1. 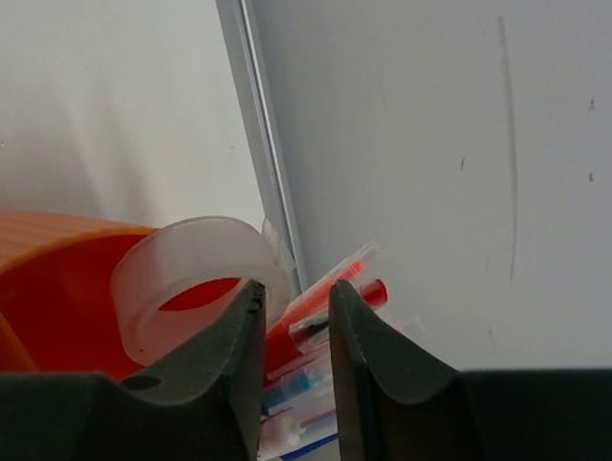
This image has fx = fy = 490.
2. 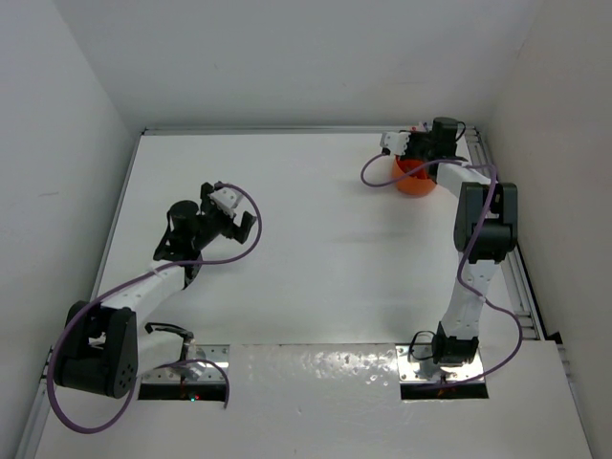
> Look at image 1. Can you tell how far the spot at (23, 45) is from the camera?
Roughly 189 mm
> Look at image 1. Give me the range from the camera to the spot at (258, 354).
Roughly 130 mm
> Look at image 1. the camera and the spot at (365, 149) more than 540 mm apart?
No
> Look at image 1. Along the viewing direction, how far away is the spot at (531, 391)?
Roughly 34 mm
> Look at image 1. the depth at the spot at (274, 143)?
Roughly 361 mm
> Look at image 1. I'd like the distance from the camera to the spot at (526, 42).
Roughly 268 mm
